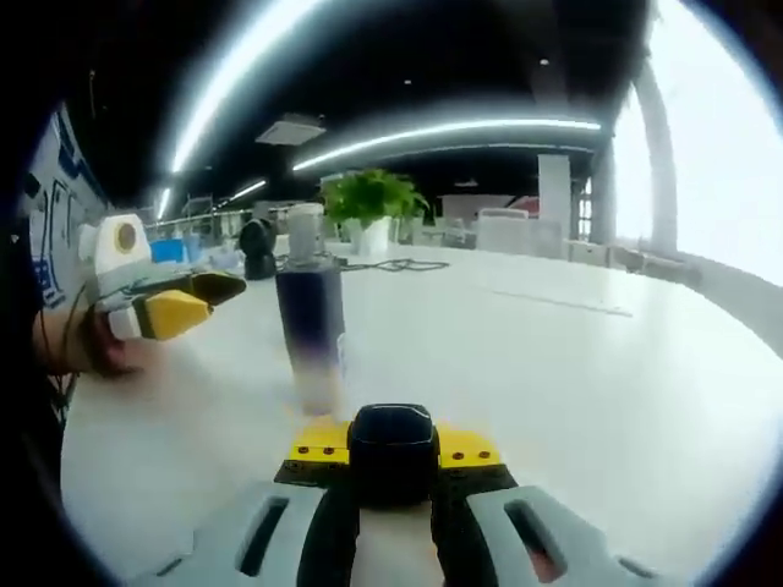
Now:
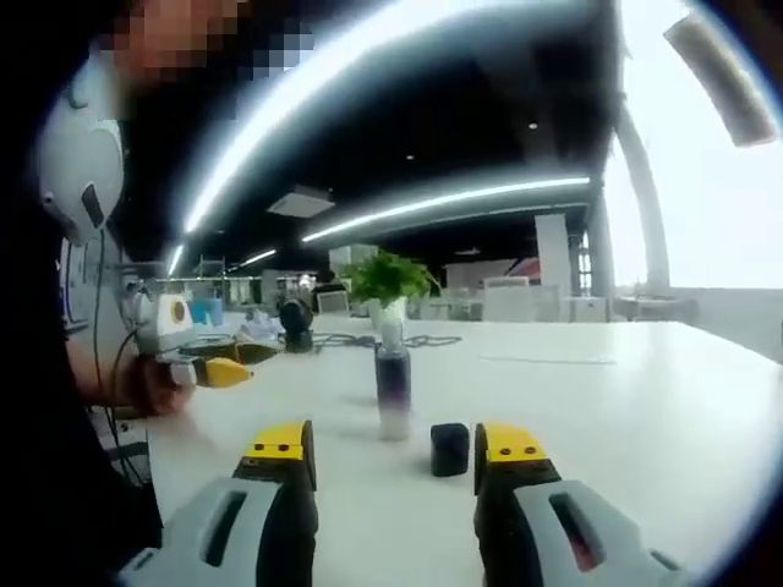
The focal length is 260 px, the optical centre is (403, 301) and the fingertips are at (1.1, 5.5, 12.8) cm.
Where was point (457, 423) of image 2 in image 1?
[410, 403]
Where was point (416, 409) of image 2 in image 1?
[378, 348]
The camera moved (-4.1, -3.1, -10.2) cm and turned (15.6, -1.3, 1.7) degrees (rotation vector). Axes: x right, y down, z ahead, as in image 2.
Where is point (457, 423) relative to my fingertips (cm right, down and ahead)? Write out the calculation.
In image 1: (410, 403)
Lens distortion: too large to triangulate
Depth by eye ≈ 19.1 cm
Right of the camera ≈ 4.3 cm
Down from the camera ≈ 9.9 cm
From the fingertips = (right, down, depth) - fingertips = (4.3, 9.9, 19.1) - (1.1, 5.5, 12.8) = (3.2, 4.4, 6.3) cm
Between the fingers? no
